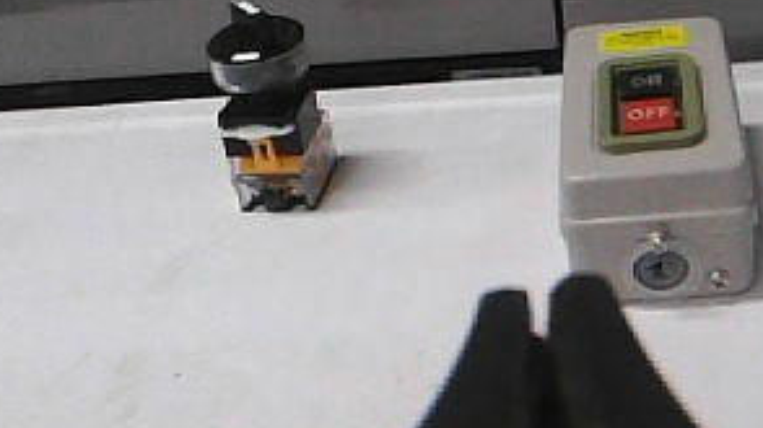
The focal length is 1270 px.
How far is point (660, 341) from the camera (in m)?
0.38
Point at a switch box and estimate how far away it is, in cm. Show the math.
Pixel: (655, 164)
Opposite edges: (562, 167), (746, 154)
Size in the image = sqrt((746 - 562)^2 + (167 - 154)^2) = 184 px
Real size: about 5.4 cm
Depth = focal length * real size / size in the image = 1270 * 5.4 / 184 = 37.3 cm
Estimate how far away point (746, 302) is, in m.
0.39
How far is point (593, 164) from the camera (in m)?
0.38
